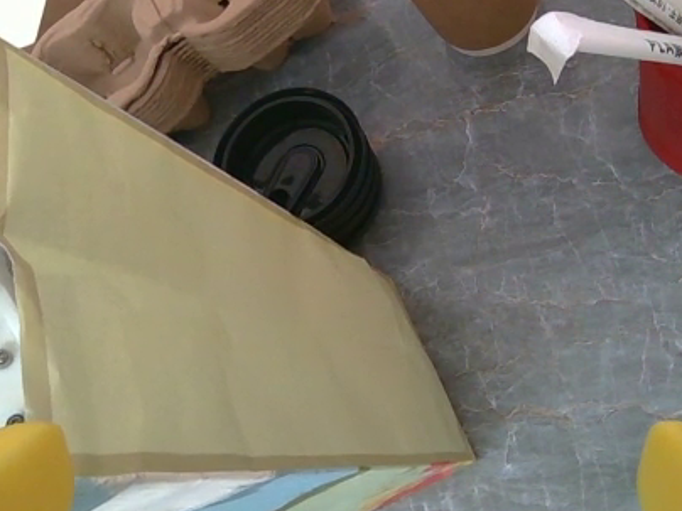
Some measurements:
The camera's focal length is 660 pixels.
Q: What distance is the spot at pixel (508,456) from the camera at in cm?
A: About 34 cm
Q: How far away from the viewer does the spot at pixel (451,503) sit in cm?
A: About 34 cm
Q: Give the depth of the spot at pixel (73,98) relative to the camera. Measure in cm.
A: About 17 cm
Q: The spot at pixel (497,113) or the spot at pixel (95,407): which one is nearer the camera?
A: The spot at pixel (95,407)
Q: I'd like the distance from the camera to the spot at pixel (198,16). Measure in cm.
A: About 40 cm
